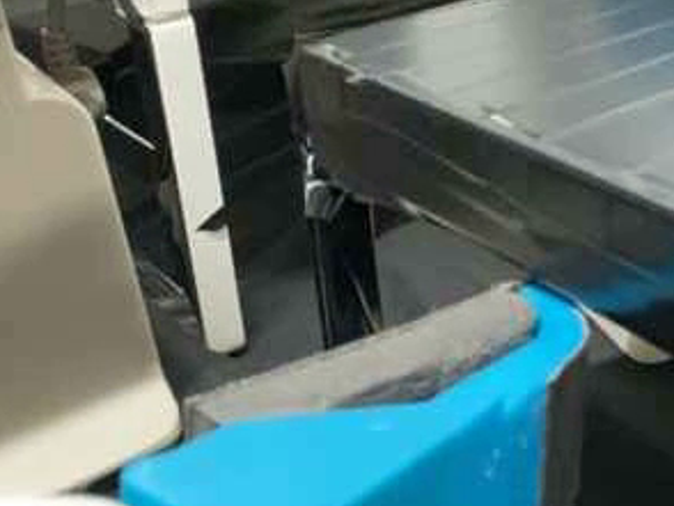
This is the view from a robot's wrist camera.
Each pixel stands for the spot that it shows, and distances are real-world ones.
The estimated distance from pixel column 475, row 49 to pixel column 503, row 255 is 5 centimetres.
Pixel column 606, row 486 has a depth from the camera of 29 centimetres.
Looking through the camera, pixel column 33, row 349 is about 33 centimetres away.
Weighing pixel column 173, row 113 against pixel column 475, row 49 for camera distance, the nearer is pixel column 475, row 49.
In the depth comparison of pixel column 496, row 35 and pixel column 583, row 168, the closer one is pixel column 583, row 168.
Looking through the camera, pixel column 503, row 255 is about 18 centimetres away.
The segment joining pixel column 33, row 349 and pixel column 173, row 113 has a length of 9 centimetres.
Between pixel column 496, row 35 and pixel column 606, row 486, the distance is 15 centimetres.
